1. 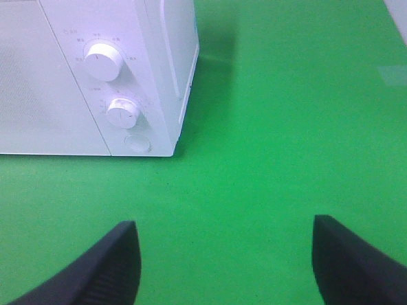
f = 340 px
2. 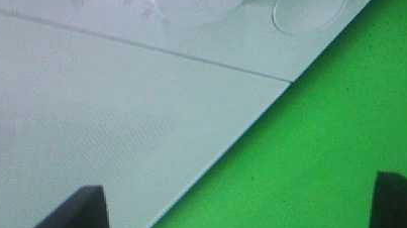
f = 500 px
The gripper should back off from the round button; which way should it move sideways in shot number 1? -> right
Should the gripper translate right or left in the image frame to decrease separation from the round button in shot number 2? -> right
